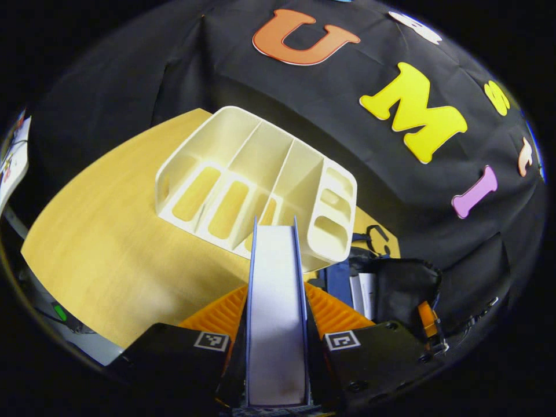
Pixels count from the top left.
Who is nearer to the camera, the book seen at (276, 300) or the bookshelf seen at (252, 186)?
The book
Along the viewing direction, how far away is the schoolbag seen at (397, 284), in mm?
366 millimeters
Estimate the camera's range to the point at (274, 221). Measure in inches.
17.3 inches
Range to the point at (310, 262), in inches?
12.5 inches
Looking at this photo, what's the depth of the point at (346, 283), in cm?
40.6 centimeters
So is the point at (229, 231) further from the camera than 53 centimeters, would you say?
No
